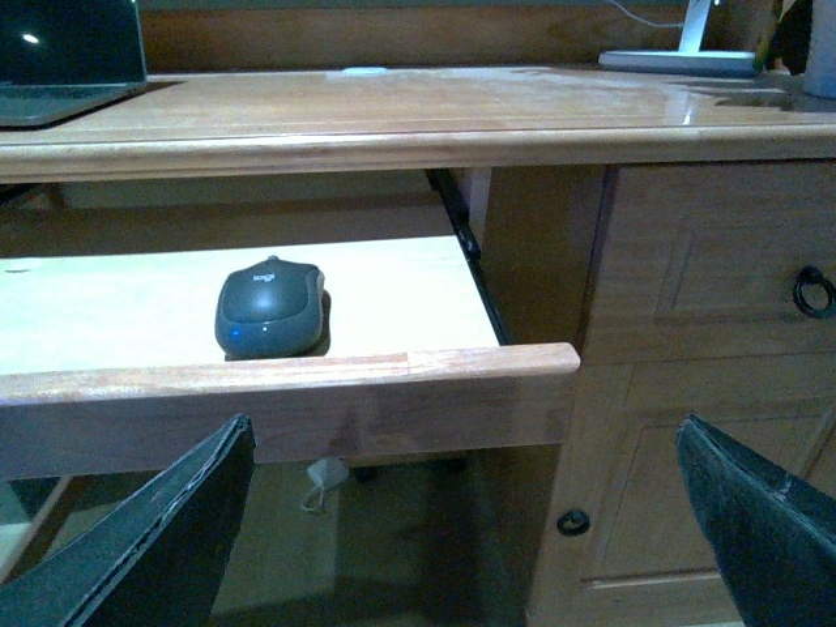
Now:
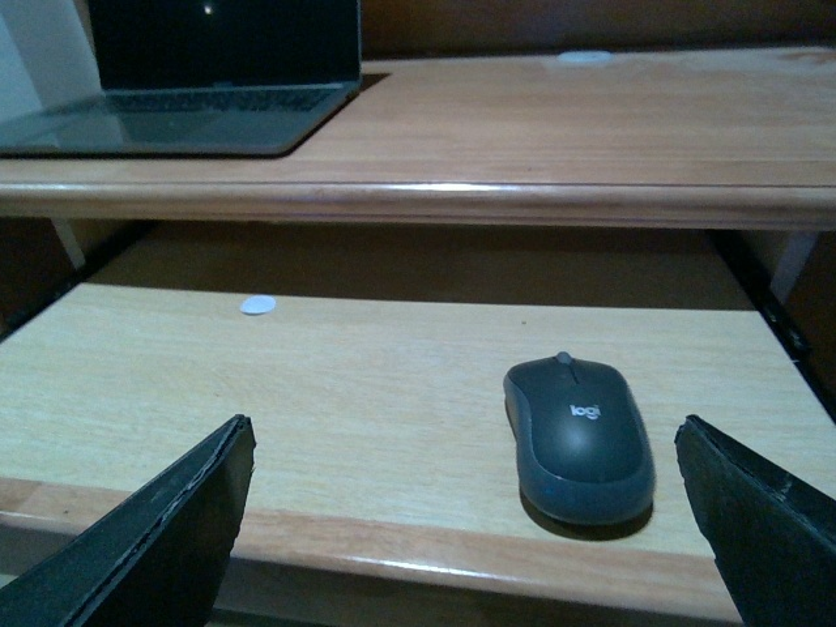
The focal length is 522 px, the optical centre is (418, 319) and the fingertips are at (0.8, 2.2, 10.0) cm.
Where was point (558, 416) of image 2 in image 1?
[243, 285]
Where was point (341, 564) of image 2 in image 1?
[40, 398]
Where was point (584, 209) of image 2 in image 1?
[303, 157]
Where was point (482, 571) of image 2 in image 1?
[160, 384]
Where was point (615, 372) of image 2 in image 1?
[313, 266]
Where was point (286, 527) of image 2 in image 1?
out of view
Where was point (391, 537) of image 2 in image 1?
[89, 376]
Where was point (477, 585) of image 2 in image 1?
[153, 394]
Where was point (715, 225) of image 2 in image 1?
[405, 165]
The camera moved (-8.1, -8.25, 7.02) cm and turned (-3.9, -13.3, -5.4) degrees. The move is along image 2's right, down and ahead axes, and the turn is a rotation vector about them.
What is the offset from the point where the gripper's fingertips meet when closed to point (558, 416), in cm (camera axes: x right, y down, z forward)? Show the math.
Match in image 1: (243, 285)
Lens distortion: small
Without the rotation = (243, 285) rotated by (3.9, 13.3, 5.4) degrees = (375, 241)
Parallax in x = 375 - 558 = -183 px
Pixels from centre = 375 - 418 = -43 px
Depth = (focal length × move right - pixels from centre × move ahead) / parallax = (522 × (-8.1) - (-43) × 7.02) / (-183) = (-4228.2 - (-301.86)) / (-183) = -3926.34 / (-183) = 21.5 cm
Right of the camera = (x - centre x) × depth / focal length = (558 - 418) × 21.5 / 522 = 5.8 cm
Down from the camera = (y - centre y) × depth / focal length = (416 - 319) × 21.5 / 522 = 4.0 cm
Offset = (right, down, depth) - fingertips = (5.8, 4.0, 21.5) - (0.8, 2.2, 10.0) = (5.0, 1.8, 11.5) cm
Would the fingertips close on that exact spot? no
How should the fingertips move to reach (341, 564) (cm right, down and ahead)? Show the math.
Match in image 1: (40, 398)
Lens distortion: small
Without the rotation = (40, 398) rotated by (3.9, 13.3, 5.4) degrees = (199, 328)
Parallax in y = 328 - 564 = -236 px
Pixels from centre = 328 - 319 = 9 px
Depth = (focal length × move down - pixels from centre × move ahead) / parallax = (522 × (-8.25) - 9 × 7.02) / (-236) = (-4306.5 - 63.18) / (-236) = -4369.68 / (-236) = 18.5 cm
Right of the camera = (x - centre x) × depth / focal length = (341 - 418) × 18.5 / 522 = -2.7 cm
Down from the camera = (y - centre y) × depth / focal length = (564 - 319) × 18.5 / 522 = 8.7 cm
Offset = (right, down, depth) - fingertips = (-2.7, 8.7, 18.5) - (0.8, 2.2, 10.0) = (-3.5, 6.5, 8.5) cm
Would the fingertips close on that exact spot? no
